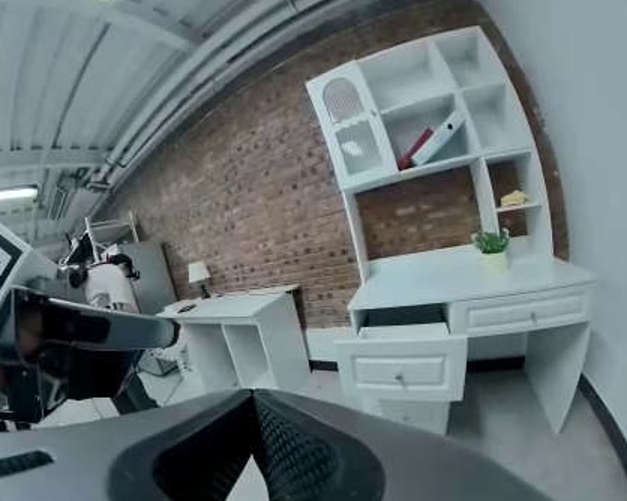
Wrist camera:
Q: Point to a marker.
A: Not in the image
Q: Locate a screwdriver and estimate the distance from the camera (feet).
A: No screwdriver in view
